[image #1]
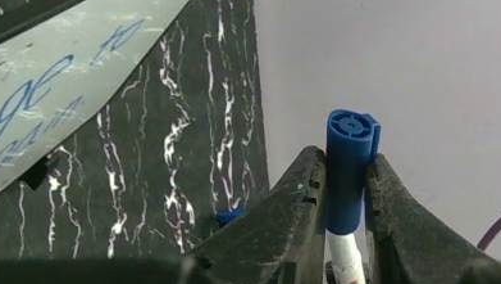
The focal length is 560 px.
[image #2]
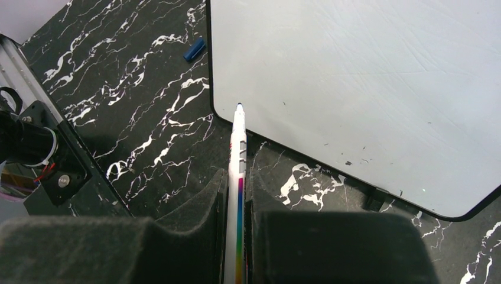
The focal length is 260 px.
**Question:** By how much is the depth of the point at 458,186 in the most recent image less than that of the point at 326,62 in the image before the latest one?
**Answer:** 0.570 meters

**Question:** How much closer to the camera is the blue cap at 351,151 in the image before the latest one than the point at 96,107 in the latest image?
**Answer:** 0.290 meters

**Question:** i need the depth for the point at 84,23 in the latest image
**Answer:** 0.486 meters

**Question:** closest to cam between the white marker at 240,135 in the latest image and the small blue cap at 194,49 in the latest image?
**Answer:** the white marker

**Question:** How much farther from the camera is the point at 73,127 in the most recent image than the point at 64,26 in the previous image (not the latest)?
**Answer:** 0.224 meters

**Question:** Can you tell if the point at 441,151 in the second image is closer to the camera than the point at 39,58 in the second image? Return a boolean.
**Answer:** true

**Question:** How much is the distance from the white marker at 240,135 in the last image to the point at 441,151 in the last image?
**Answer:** 0.177 meters

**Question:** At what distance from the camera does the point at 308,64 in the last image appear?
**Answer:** 0.231 meters

